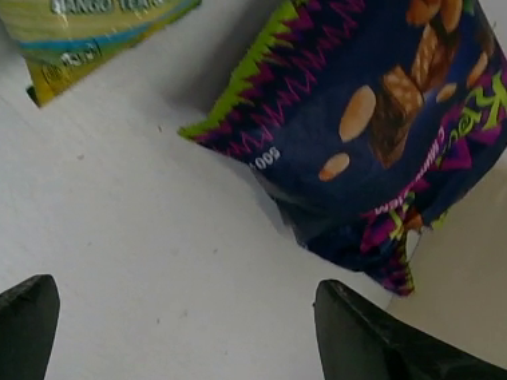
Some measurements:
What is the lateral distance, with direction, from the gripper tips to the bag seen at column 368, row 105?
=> right by 0.085 metres
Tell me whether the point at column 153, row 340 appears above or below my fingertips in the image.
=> below
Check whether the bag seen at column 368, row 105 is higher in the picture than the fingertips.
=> yes
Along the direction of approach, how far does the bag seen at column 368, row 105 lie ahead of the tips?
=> 0.128 metres
